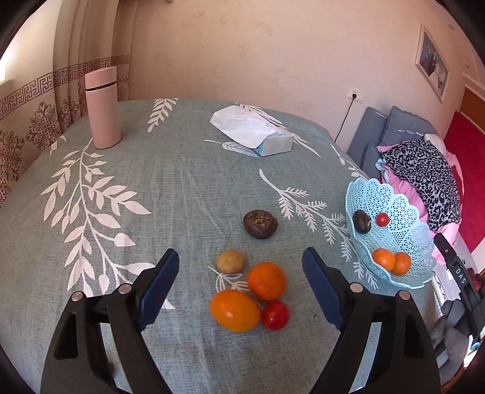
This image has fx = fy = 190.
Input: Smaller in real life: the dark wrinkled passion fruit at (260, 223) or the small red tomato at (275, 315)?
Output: The small red tomato
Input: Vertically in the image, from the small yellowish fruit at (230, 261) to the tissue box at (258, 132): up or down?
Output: Up
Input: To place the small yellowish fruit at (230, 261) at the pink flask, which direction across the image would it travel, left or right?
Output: Left
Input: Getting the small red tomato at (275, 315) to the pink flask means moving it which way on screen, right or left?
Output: Left
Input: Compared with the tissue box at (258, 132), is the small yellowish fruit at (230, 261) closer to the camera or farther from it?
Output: Closer
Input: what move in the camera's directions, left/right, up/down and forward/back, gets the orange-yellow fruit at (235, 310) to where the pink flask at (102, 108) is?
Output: 24.7 cm left; 25.6 cm up; 10.6 cm forward
